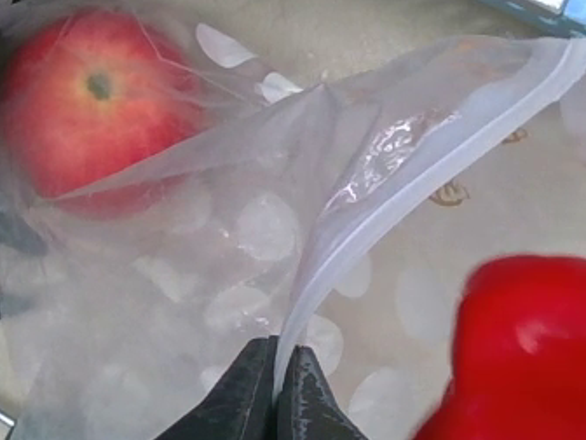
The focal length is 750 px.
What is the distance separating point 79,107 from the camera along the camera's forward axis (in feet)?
0.847

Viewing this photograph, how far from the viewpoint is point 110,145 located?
0.859ft

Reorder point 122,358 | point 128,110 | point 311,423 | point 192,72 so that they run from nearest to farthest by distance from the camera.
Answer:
point 311,423
point 128,110
point 192,72
point 122,358

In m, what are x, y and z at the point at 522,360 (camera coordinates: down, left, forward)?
(0.024, -0.040, 0.128)

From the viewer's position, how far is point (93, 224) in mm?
298

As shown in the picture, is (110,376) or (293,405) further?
(110,376)

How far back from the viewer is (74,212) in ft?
0.929

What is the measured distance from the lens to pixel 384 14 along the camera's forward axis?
332 mm

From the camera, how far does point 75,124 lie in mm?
258

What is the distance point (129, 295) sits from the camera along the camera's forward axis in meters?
0.321

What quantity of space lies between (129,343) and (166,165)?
9.4cm

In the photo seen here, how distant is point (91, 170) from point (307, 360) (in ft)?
0.523

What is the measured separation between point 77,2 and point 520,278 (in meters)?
0.209

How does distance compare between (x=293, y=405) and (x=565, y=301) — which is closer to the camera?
(x=293, y=405)

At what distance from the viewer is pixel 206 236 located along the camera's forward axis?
31.8 cm

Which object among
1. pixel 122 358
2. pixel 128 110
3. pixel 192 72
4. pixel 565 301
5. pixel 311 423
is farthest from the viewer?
pixel 122 358

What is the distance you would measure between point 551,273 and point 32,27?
8.41 inches

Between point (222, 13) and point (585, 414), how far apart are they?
25.6 centimetres

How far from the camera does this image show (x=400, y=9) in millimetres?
332

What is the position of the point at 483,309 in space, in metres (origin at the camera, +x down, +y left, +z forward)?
(0.016, -0.034, 0.134)

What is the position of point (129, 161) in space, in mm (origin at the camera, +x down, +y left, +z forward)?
(-20, 57, 266)

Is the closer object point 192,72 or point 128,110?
point 128,110

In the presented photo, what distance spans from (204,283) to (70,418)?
0.084 metres
